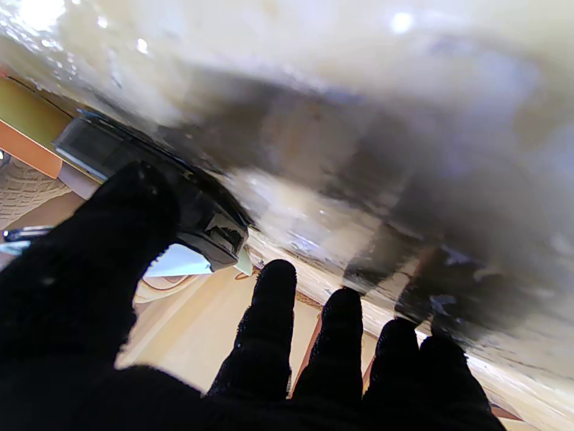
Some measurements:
Question: Which has the larger distance to the camera, the point at <209, 239> or the point at <481, 369>? Answer in a sentence.
Answer: The point at <481, 369> is further away.

Question: Which has the larger distance to the camera, the point at <177, 124> or the point at <389, 282>? Answer in a sentence.
Answer: The point at <389, 282> is further away.

Question: Which has the larger distance to the camera, the point at <118, 135> or the point at <14, 115>? Answer in a sentence.
Answer: The point at <14, 115> is further away.

Question: distance from camera to the point at <26, 106>? Use centimetres. Answer in a sentence.
Answer: The point at <26, 106> sits about 16.1 cm away.

Question: Please compute the straight-line distance between the point at <26, 106> and the point at <481, 369>. Use centimetres. Tell me briefly.
Answer: Around 26.0 cm.

